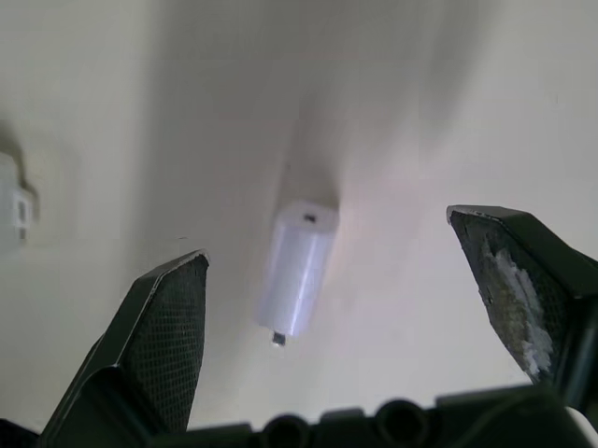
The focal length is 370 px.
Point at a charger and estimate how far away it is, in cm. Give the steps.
Position in the image: (301, 270)
Opposite edges: (276, 343), (311, 201)
Span in the image = √((311 − 276)² + (343 − 201)²) = 146 px
Actual span ≈ 6.3 cm
Depth = focal length × actual span ÷ span in the image = 370 × 6.3 ÷ 146 = 16.0 cm
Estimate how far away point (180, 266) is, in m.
0.087
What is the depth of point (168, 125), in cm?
15.9
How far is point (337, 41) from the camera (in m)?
0.140
